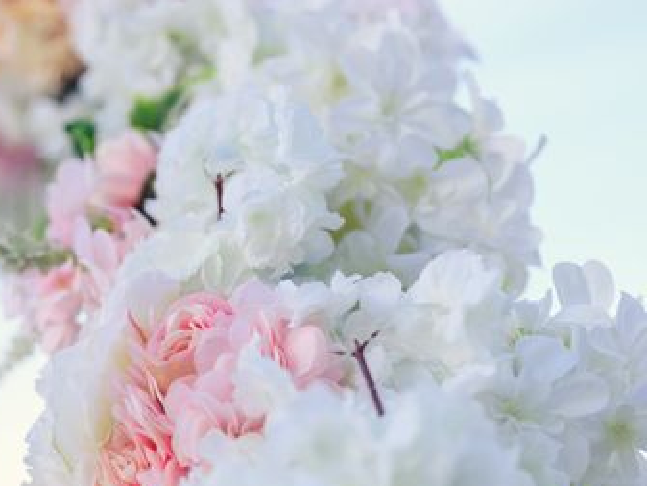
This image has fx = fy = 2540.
Query: Looking at the picture, what's the actual width of the white flower at (248,181)?
Result: 8cm.
